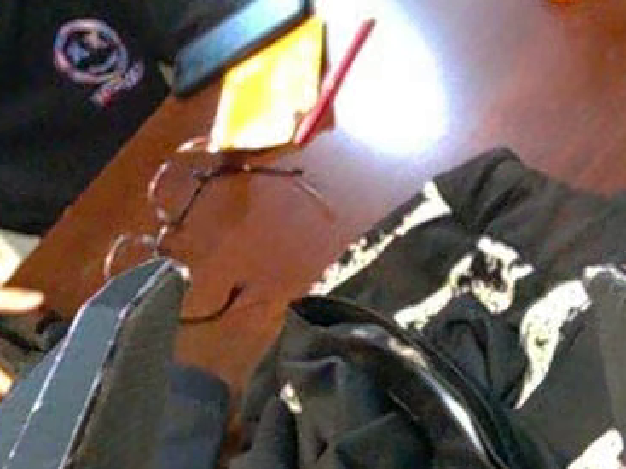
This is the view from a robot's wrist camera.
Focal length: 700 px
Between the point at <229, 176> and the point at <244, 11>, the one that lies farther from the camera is the point at <244, 11>.
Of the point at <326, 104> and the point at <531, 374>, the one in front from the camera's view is the point at <531, 374>.
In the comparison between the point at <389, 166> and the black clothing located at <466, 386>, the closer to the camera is the black clothing located at <466, 386>.
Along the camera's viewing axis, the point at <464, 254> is 356 mm out.
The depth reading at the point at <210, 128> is 674 mm.
